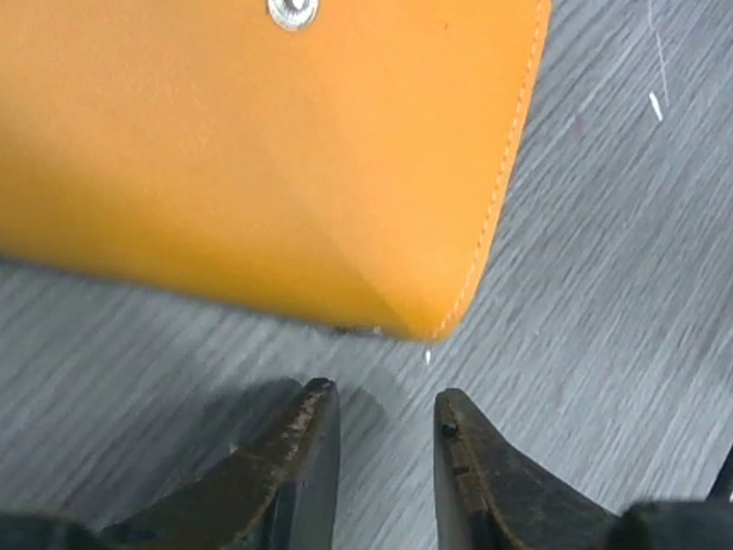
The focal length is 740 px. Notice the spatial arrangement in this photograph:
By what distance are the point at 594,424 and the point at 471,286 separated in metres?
0.072

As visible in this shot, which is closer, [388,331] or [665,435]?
[388,331]

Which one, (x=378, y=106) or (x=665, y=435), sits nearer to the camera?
(x=378, y=106)

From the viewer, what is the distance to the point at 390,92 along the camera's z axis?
130 mm

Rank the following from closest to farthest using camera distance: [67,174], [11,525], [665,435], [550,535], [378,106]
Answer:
[11,525]
[550,535]
[67,174]
[378,106]
[665,435]

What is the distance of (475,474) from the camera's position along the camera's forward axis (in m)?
0.094

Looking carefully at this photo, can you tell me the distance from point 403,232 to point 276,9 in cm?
4.4

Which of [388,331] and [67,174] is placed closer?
[67,174]

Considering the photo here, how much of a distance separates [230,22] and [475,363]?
0.313ft

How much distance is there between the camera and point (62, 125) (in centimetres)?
10.6

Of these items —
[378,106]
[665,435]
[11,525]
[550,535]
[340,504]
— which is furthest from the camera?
[665,435]

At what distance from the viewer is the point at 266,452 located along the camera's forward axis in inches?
4.13

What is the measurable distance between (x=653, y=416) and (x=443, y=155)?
116 mm

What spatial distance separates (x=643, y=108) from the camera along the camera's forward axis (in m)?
0.214

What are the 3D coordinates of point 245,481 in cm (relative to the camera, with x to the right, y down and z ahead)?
(-1.5, 2.6, 9.3)

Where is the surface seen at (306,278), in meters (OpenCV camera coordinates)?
(-0.010, 0.001, 0.133)

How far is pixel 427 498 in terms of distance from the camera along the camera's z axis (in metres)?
0.163

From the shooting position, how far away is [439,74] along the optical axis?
0.135 meters

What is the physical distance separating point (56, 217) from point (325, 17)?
0.174ft

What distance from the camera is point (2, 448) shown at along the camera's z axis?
12.0cm

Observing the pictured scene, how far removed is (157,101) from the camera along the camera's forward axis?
11.2cm

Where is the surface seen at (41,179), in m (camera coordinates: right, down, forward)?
(-0.046, -0.014, 0.108)

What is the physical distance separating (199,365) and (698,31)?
189mm
